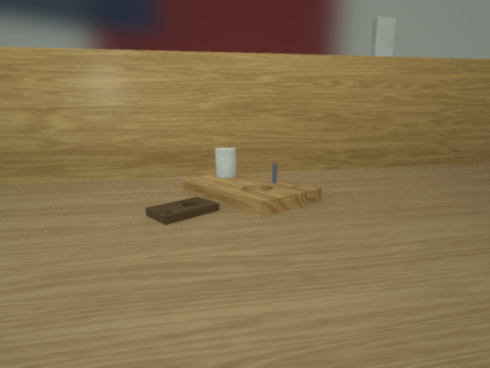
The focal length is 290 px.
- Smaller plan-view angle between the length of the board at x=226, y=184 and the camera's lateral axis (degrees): 52
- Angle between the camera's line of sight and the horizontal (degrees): 12
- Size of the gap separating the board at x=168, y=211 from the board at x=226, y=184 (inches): 0.8
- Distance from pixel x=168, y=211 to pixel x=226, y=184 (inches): 4.6
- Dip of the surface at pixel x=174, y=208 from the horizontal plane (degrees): 1
